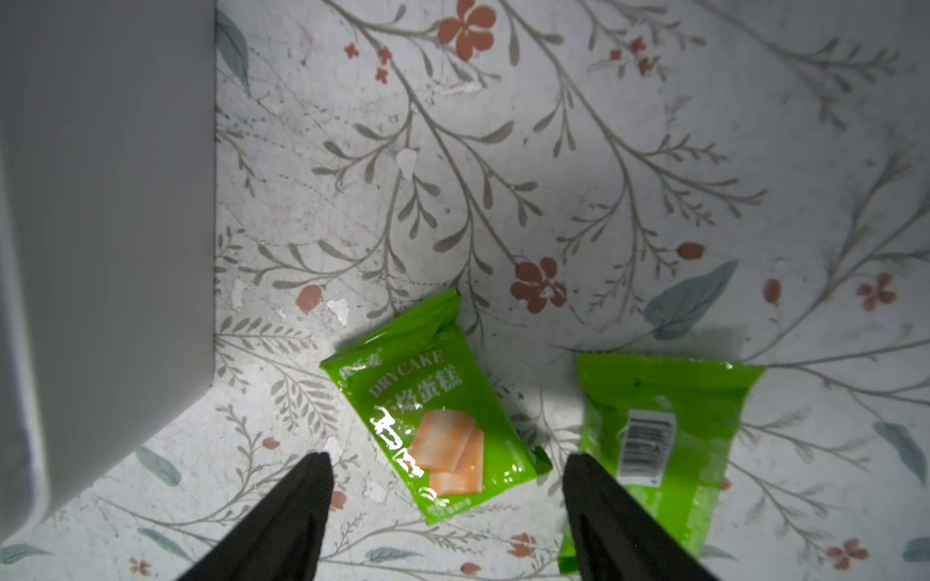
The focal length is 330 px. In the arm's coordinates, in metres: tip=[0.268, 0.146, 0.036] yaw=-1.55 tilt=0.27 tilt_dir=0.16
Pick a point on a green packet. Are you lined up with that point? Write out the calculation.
Green packet: at (411, 382)
Spot straight below the gripper: (454, 435)
Gap right in the picture ≈ -0.015 m
Gap up in the picture ≈ 0.018 m
Picture right, in the arm's axes = (cos(yaw), sin(yaw)) = (cos(-1.55), sin(-1.55)) = (0.021, -1.000)
Picture up, in the arm's axes = (-sin(yaw), cos(yaw)) = (1.000, 0.021)
Move = gap right × picture right + gap up × picture up = -0.015 × (0.021, -1.000) + 0.018 × (1.000, 0.021) = (0.018, 0.015) m
Goal = tip + move = (0.268, 0.146) + (0.018, 0.015) = (0.286, 0.161) m
Length of the move = √(0.018² + 0.015²) = 0.023 m
Lined up (within 0.02 m)? 0.023 ≥ 0.02, so no
